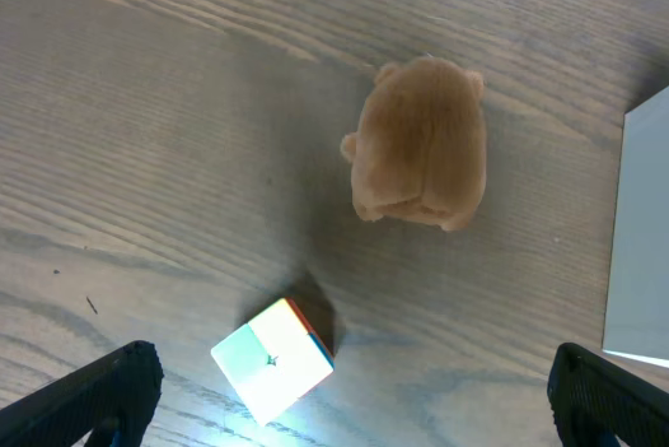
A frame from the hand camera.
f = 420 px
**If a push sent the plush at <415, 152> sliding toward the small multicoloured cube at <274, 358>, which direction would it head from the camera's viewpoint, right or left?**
left

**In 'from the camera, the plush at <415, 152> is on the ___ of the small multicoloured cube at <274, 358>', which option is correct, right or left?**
right

